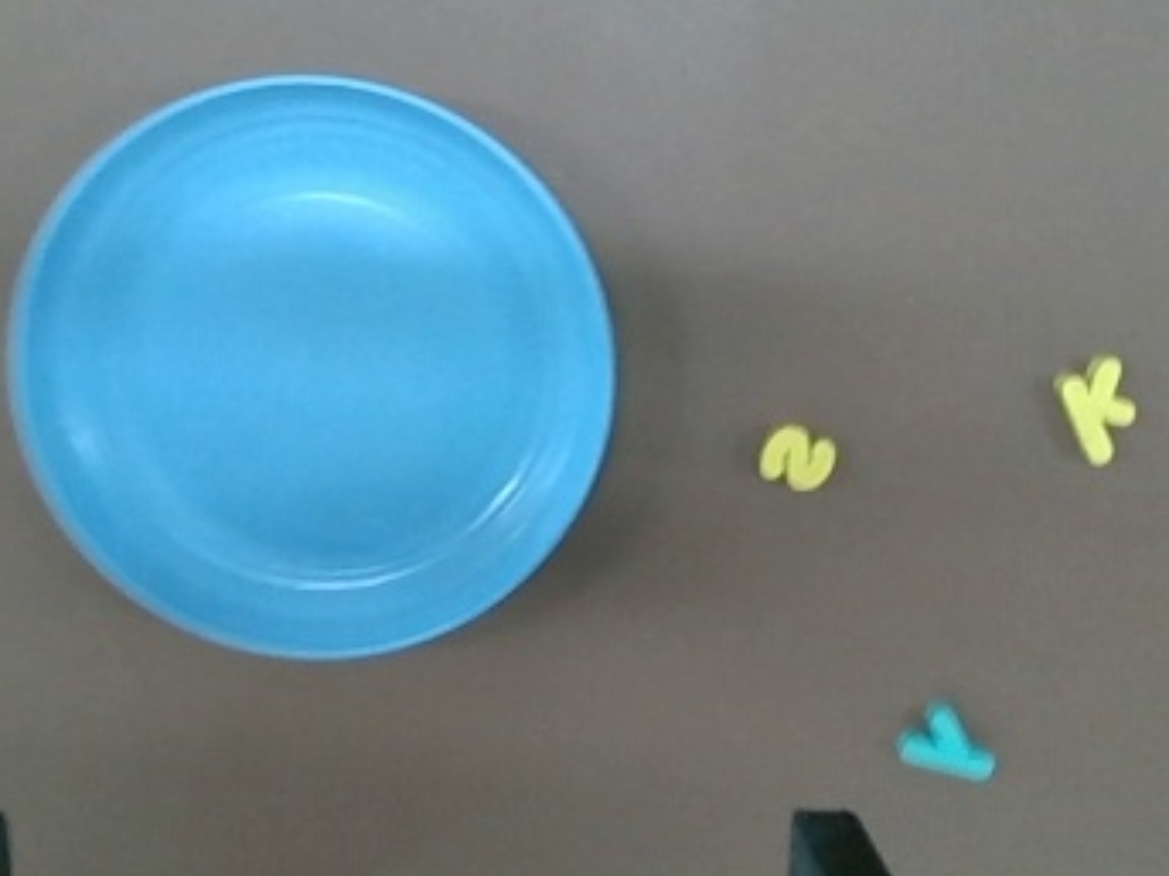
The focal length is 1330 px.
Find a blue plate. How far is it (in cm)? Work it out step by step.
Position in the image: (315, 335)
Edge pixels: (11, 368), (611, 368)
Apparent size = 611 − 11 = 600 px
Real size ≈ 19.8 cm
Depth = focal length × real size ÷ apparent size = 1330 × 19.8 ÷ 600 = 43.9 cm
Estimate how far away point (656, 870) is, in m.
0.499
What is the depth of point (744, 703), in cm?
48.5
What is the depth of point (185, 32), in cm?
43.8
